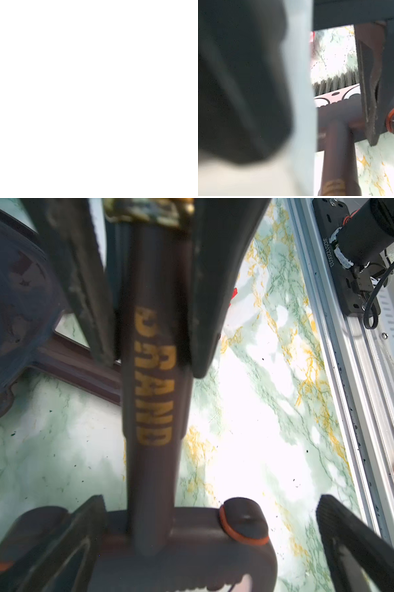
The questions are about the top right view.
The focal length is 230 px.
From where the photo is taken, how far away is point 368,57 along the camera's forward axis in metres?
0.121

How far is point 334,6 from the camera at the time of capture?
0.091 m

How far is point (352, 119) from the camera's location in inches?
6.16

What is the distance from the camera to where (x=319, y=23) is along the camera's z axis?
0.304 feet

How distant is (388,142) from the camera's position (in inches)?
8.56

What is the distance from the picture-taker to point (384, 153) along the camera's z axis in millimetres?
216

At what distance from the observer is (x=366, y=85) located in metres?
0.130

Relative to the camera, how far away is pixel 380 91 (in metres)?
0.114

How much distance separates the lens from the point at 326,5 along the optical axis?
3.57 inches
